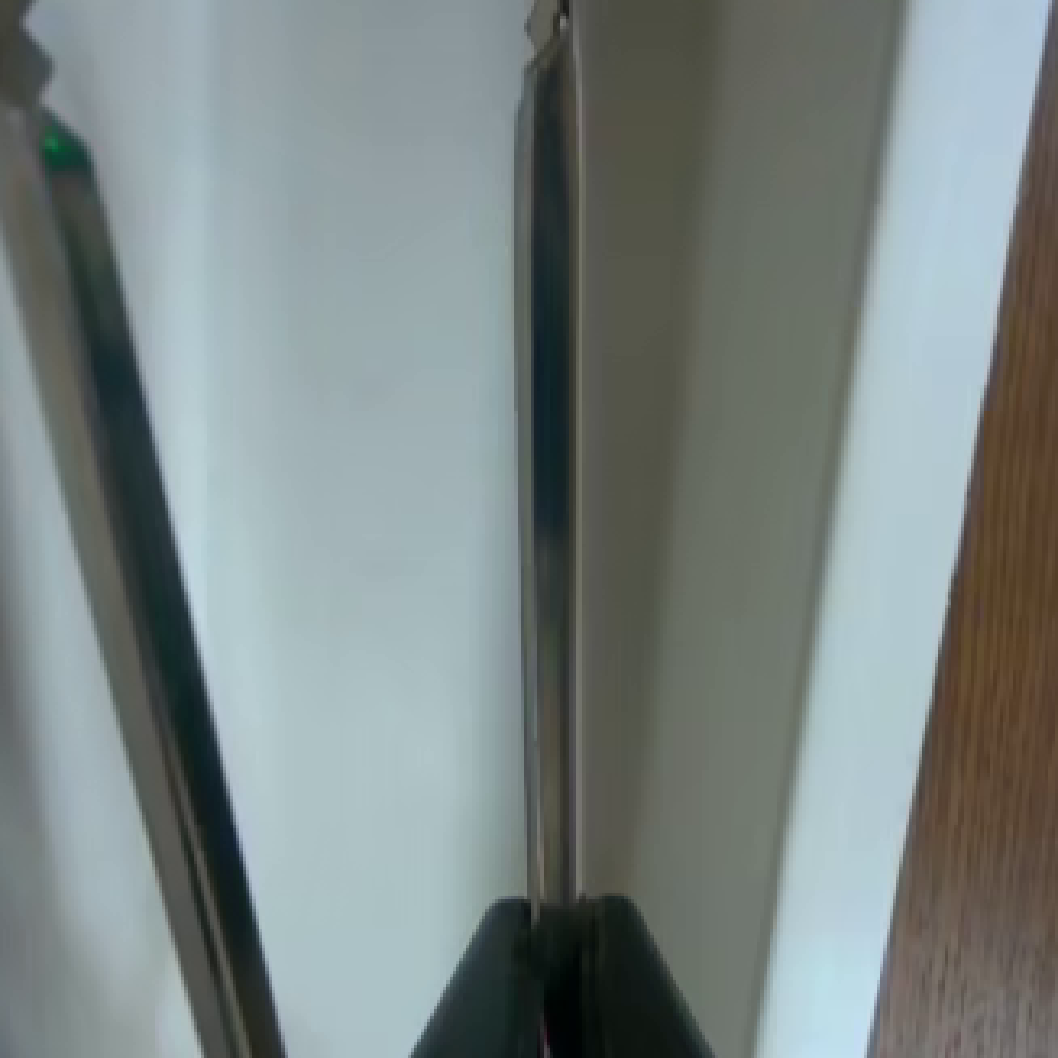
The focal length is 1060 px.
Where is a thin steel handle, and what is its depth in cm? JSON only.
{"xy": [40, 169], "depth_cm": 14.2}
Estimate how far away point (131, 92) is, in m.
0.143
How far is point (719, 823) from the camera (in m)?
0.168
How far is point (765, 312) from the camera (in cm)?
14.6
